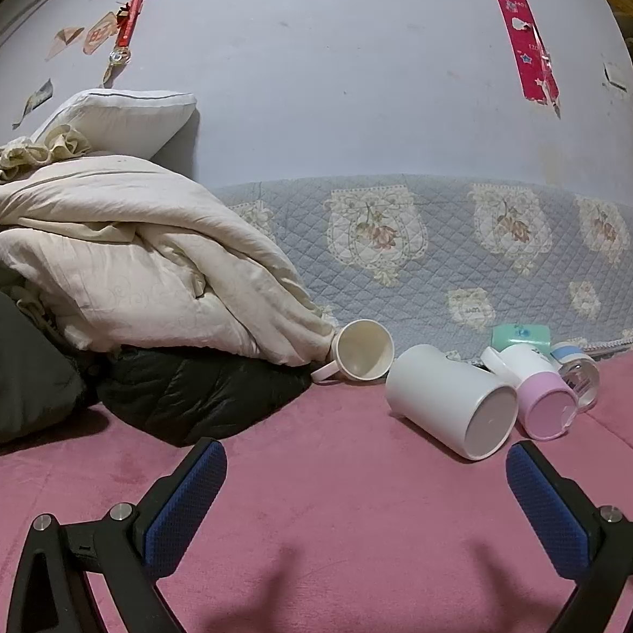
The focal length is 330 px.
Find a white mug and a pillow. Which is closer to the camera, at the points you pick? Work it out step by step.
White mug: at (363, 348), depth ≈ 46.1 cm
Pillow: at (121, 122), depth ≈ 34.7 cm
Depths: 34.7 < 46.1
Closer to the camera: pillow
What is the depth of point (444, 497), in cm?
22.3
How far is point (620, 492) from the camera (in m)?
0.20
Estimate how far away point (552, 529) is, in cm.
6.9
